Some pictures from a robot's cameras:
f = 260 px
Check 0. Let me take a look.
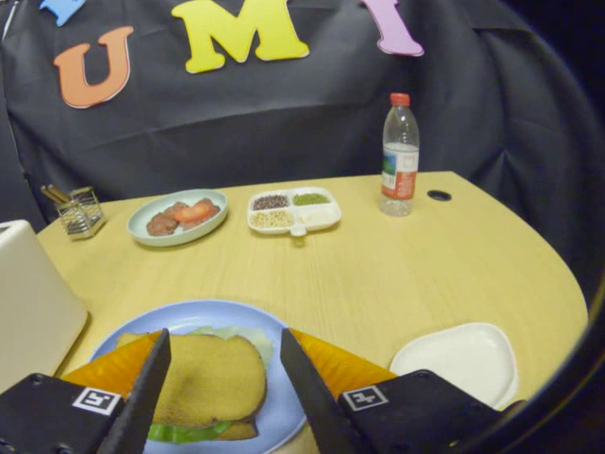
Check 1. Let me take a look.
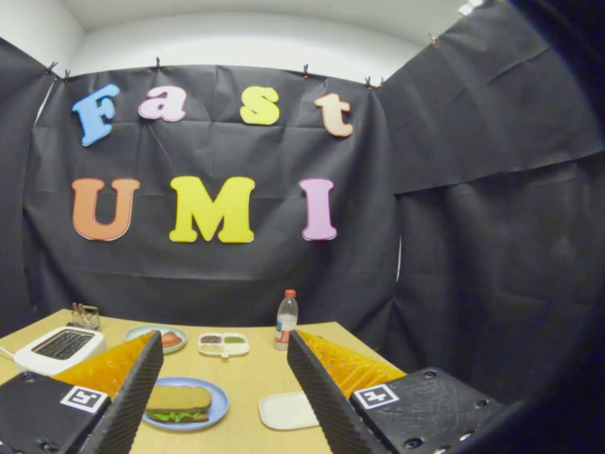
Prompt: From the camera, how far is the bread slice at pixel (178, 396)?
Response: about 392mm

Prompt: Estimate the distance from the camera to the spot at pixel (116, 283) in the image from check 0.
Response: about 302mm

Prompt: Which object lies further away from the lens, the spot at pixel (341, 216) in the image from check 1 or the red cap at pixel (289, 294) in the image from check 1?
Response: the spot at pixel (341, 216) in the image from check 1

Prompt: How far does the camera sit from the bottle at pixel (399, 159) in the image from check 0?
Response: about 404mm

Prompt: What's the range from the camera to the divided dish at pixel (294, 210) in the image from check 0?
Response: about 469mm

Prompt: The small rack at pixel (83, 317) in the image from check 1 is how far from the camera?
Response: about 536mm

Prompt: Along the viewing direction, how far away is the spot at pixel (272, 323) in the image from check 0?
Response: about 231mm

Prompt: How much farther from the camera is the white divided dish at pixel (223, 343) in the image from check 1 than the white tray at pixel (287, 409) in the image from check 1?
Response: about 297mm

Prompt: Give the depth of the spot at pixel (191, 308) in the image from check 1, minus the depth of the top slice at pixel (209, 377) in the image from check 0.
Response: 806mm

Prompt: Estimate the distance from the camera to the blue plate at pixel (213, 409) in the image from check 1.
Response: about 388mm

